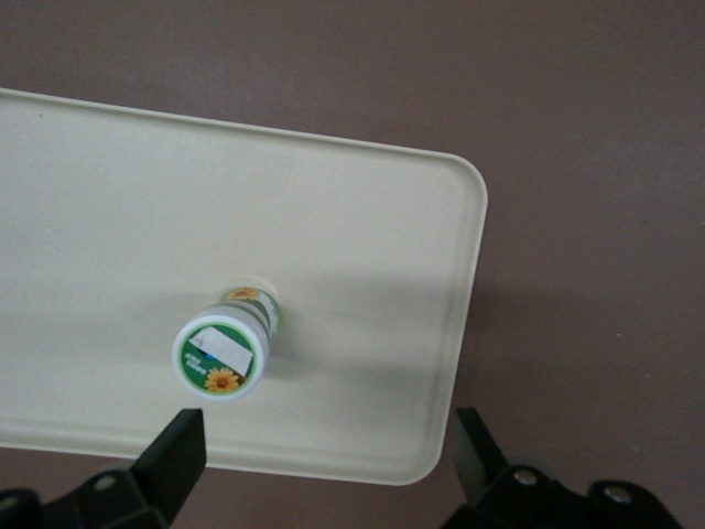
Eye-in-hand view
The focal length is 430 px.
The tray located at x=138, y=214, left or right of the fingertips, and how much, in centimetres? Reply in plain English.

Seen from the wrist camera, the tray located at x=138, y=214 is offset from the fingertips by 15.6 centimetres to the left.

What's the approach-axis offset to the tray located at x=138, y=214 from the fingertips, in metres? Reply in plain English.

Along where the gripper points, the separation between its tips and the tray located at x=138, y=214 is 0.172 metres.

